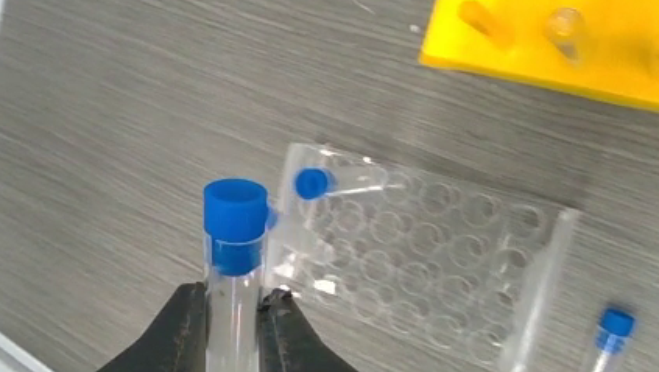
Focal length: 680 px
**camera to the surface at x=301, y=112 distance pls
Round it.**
37 cm

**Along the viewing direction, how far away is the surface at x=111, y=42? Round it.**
42 cm

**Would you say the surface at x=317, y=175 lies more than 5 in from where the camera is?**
yes

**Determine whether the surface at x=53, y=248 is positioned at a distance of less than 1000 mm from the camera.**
yes

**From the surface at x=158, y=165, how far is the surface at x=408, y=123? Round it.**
16 cm

